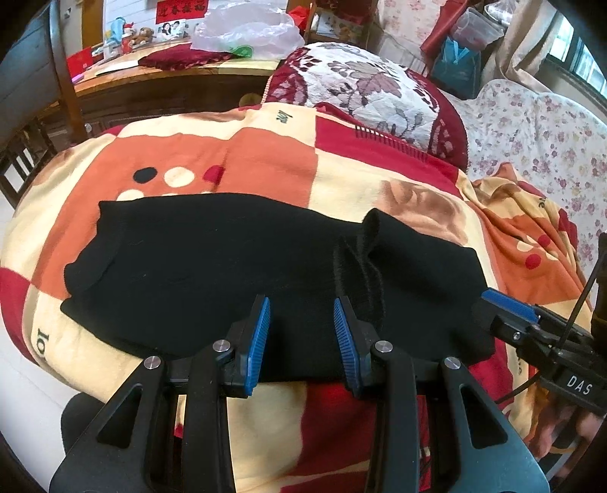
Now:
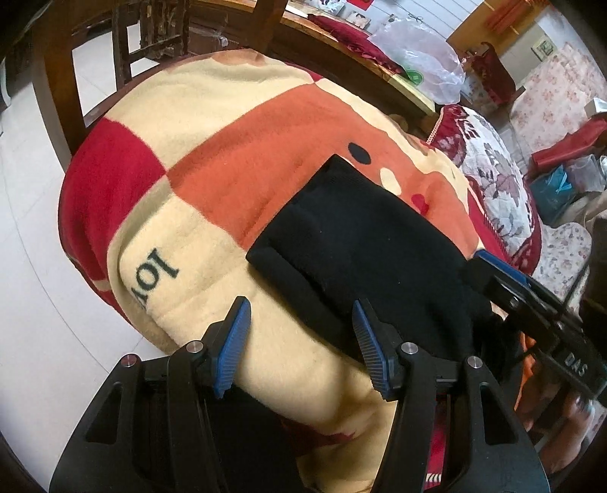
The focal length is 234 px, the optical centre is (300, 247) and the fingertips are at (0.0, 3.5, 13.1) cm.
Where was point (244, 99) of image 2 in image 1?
[58, 200]
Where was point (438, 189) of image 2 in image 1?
[236, 146]
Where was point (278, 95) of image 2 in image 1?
[79, 178]
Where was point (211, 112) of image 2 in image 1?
[41, 227]
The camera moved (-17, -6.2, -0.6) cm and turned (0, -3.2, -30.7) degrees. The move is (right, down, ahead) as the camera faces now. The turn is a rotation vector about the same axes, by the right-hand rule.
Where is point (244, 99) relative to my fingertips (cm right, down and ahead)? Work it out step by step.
In image 1: (58, 200)
Lens distortion: too large to triangulate
Depth ≈ 19.1 cm
Right of the camera ≈ -5.5 cm
Down from the camera ≈ -14.6 cm
Offset = (right, down, depth) − fingertips = (-5.5, -14.6, 19.1) − (0.0, 3.5, 13.1) = (-5.5, -18.1, 6.0) cm
If I closed now, would that point be between the fingertips? no
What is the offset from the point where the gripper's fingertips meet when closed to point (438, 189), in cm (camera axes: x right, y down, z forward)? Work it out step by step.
In image 1: (236, 146)
Lens distortion: too large to triangulate
Depth ≈ 26.0 cm
Right of the camera ≈ 18.1 cm
Down from the camera ≈ -7.5 cm
Offset = (right, down, depth) − fingertips = (18.1, -7.5, 26.0) − (0.0, 3.5, 13.1) = (18.1, -11.0, 12.9) cm
If I closed now, would that point be between the fingertips? no
